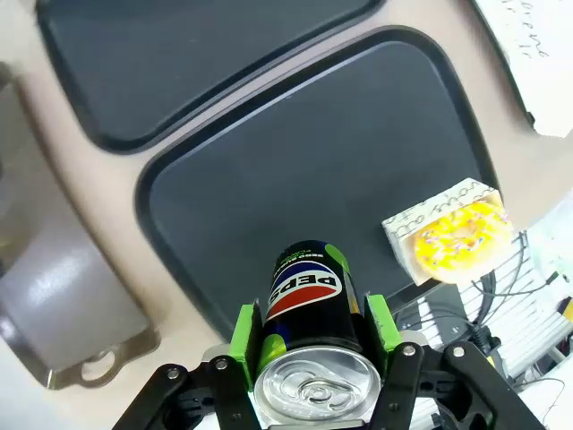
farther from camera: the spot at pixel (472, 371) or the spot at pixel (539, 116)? the spot at pixel (539, 116)
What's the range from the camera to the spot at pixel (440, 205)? 28.5 centimetres
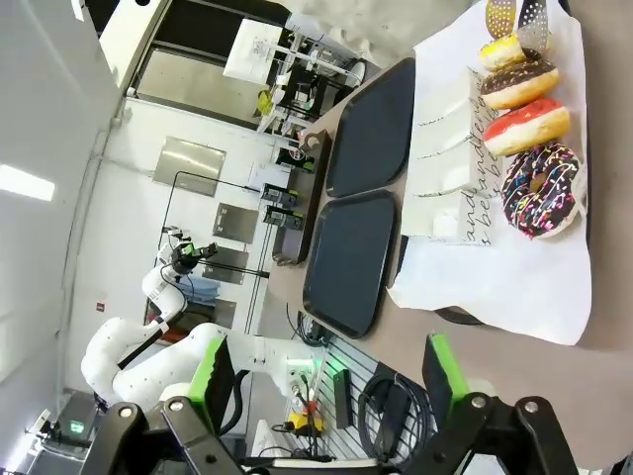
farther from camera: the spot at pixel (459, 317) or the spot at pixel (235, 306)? the spot at pixel (235, 306)
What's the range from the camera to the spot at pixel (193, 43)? 372.0 centimetres
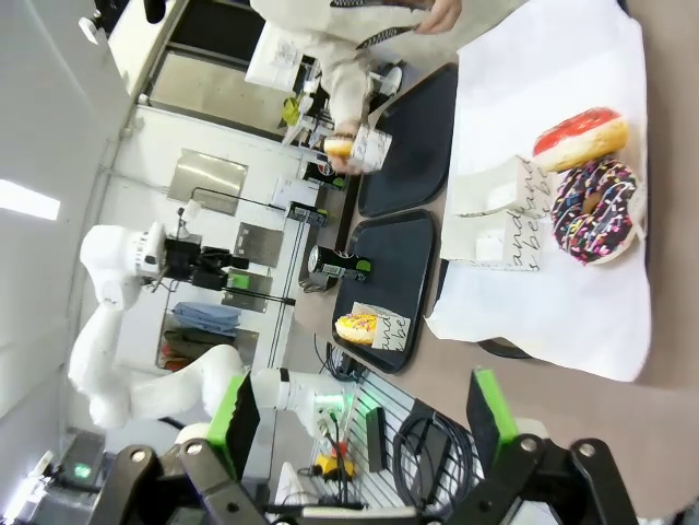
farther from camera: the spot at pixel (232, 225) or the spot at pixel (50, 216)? the spot at pixel (232, 225)
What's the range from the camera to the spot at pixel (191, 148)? 385.2 centimetres
